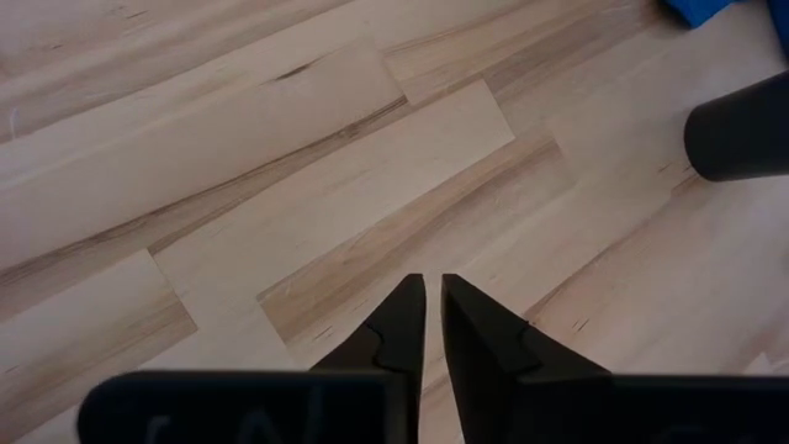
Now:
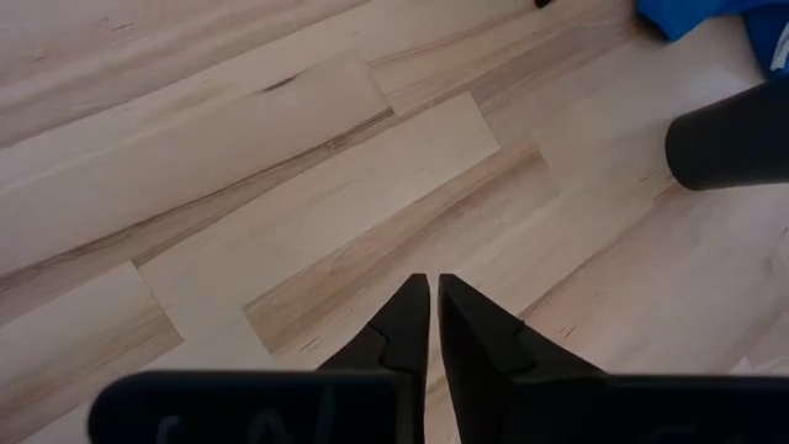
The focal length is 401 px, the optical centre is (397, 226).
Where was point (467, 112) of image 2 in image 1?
[482, 101]
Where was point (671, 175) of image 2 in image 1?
[690, 166]
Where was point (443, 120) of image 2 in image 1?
[457, 109]
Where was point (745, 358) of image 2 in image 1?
[762, 354]
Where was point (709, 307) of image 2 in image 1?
[726, 301]
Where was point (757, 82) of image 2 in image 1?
[779, 70]
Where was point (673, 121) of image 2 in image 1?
[692, 111]
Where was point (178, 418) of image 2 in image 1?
on the gripper
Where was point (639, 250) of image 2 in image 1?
[655, 243]
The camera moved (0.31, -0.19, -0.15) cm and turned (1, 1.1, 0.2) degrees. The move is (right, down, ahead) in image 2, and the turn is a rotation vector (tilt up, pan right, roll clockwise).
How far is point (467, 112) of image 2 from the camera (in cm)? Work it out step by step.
Match in image 1: (482, 101)
Lens distortion: small
Corrected for the turn = (482, 101) rotated by (-1, -1.1, -0.2) degrees = (473, 109)
Disparity in x = 473 - 467 = 6 px, too small to triangulate
Estimated depth ≈ 24.5 cm
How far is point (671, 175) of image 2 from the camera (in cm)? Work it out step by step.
Match in image 1: (690, 166)
Lens distortion: small
Corrected for the turn = (690, 166) rotated by (-1, -1.1, -0.2) degrees = (677, 173)
Disparity in x = 677 - 671 = 6 px, too small to triangulate
Estimated depth ≈ 29.4 cm
